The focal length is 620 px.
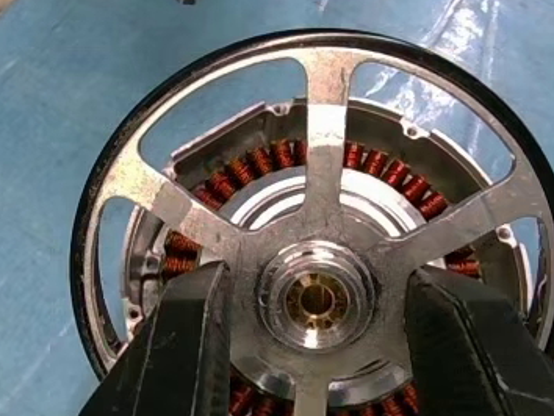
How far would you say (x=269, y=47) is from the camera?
9.5 cm

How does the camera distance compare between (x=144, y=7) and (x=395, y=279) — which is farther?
(x=144, y=7)

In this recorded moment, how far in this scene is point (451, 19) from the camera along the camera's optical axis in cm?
22.0

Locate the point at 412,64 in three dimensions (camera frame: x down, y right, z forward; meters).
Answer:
(-0.022, 0.020, 0.095)

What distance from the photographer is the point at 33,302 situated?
6.58 inches

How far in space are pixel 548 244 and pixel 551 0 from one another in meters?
0.163

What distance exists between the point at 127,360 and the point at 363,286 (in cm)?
4.2

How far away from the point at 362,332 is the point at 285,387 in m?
0.019

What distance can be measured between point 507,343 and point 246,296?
0.136 feet

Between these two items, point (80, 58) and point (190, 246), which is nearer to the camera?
point (190, 246)

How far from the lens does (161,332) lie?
7.4 centimetres

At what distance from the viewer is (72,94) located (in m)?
0.193

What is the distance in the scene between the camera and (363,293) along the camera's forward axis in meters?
0.099

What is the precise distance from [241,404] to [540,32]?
0.179 m

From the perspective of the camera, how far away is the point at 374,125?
13.0cm

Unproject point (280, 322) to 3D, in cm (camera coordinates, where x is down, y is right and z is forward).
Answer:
(1.9, 0.1, 10.0)

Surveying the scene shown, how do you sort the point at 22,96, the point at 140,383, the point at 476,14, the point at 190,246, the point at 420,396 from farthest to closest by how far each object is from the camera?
1. the point at 476,14
2. the point at 22,96
3. the point at 190,246
4. the point at 420,396
5. the point at 140,383

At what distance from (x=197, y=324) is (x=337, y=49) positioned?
0.154 ft

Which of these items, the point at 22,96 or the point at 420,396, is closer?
the point at 420,396

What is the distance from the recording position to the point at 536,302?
0.361ft

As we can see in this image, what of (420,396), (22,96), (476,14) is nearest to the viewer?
(420,396)

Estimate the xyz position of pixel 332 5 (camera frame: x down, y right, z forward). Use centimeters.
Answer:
(-7.0, 1.9, 21.8)

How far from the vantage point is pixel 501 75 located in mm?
212
